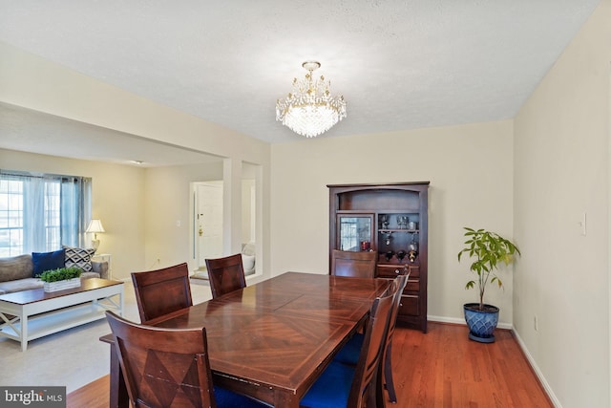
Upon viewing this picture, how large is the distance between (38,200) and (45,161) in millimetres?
639

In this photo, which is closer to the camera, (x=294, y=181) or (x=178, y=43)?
(x=178, y=43)

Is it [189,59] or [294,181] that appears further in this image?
[294,181]

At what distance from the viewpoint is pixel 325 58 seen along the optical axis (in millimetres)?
2305

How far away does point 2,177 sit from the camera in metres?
5.09

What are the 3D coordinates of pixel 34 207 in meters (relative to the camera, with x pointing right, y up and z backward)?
(-4.41, -0.06, -5.50)

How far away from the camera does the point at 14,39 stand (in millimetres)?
2043

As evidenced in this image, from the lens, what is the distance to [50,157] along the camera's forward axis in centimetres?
566

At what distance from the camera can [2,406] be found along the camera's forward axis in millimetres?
2379

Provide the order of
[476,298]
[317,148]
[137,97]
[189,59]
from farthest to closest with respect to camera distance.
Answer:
[317,148] → [476,298] → [137,97] → [189,59]

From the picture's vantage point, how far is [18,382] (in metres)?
2.72

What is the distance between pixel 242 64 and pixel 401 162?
262 cm

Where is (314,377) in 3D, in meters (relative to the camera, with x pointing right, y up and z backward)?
(0.04, -0.67, -1.30)

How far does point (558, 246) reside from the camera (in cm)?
233

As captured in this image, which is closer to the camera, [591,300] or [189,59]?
[591,300]

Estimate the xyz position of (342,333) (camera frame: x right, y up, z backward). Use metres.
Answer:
(0.18, -0.64, -1.65)

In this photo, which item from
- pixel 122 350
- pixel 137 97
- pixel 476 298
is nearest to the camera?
pixel 122 350

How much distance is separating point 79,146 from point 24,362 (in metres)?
2.91

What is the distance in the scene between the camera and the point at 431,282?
13.6 ft

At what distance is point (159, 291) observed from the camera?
7.00ft

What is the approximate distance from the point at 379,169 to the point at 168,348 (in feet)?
12.3

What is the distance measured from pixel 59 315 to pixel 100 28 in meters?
3.74

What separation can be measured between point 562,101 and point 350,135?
259cm
